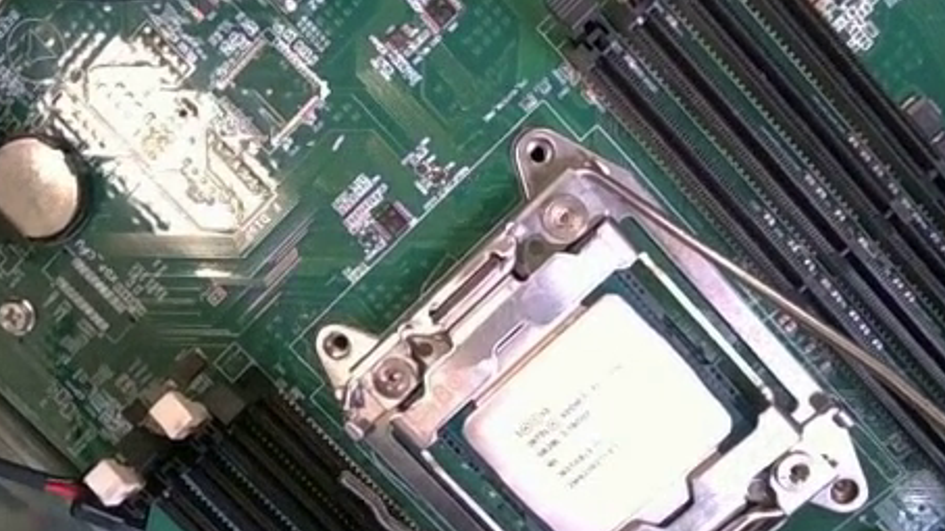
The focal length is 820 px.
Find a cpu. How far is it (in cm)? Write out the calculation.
Location: (604, 427)
Endpoints: (523, 502), (684, 361)
Size in pixels = sqrt((684 - 523)**2 + (502 - 361)**2) = 214 px
Physical size ~ 4.3 cm
Depth = focal length * physical size / size in pixels = 820 * 4.3 / 214 = 16.5 cm
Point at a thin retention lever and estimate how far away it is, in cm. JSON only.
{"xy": [858, 355], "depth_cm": 16.1}
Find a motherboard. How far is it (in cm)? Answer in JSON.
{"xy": [252, 140], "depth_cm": 16.5}
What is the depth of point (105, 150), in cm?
16.8
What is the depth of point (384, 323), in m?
0.17
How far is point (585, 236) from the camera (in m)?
0.16
